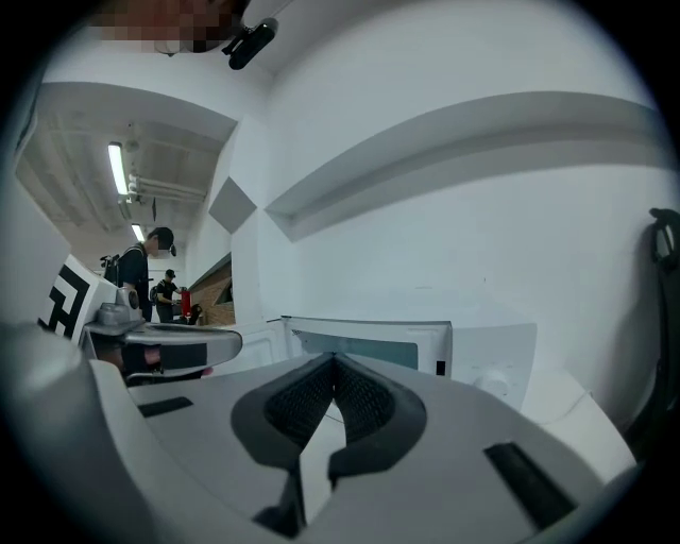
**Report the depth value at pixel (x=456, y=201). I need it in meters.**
0.391 m

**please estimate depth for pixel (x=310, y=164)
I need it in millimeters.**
516 mm

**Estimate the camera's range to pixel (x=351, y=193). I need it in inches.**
23.9 in

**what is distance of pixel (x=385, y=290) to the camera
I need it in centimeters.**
52.5 cm

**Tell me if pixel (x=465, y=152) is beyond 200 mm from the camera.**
Yes

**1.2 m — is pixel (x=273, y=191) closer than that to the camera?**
Yes

